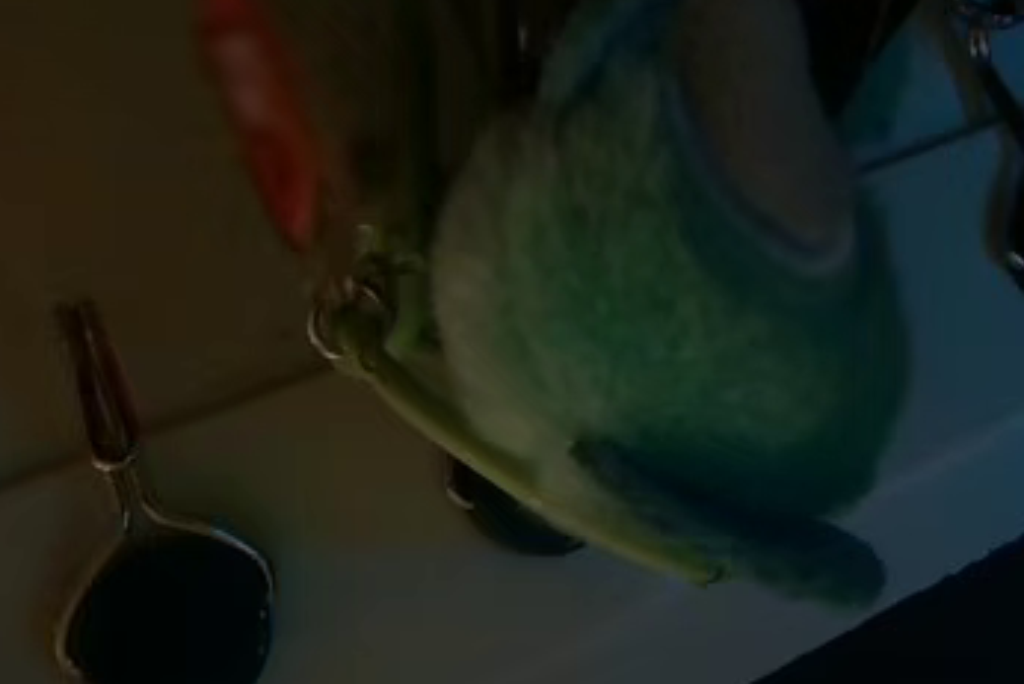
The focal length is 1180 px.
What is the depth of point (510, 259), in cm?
7.5
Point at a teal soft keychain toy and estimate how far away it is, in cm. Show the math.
Pixel: (661, 350)
Endpoints: (515, 115), (874, 460)
Apparent span = sqrt((874 - 515)^2 + (460 - 115)^2) = 498 px
Real span ≈ 3.1 cm
Depth = focal length * real span / apparent span = 1180 * 3.1 / 498 = 7.3 cm
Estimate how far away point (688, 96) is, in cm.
6.8
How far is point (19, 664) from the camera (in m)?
0.11
